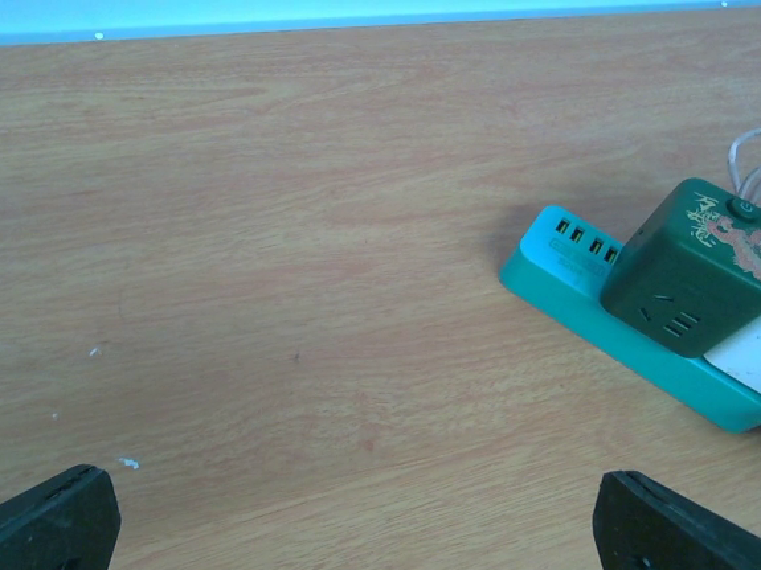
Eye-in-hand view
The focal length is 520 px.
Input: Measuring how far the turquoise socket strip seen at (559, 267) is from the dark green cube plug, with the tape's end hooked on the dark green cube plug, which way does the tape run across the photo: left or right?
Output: left
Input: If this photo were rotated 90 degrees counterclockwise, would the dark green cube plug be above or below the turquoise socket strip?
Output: above
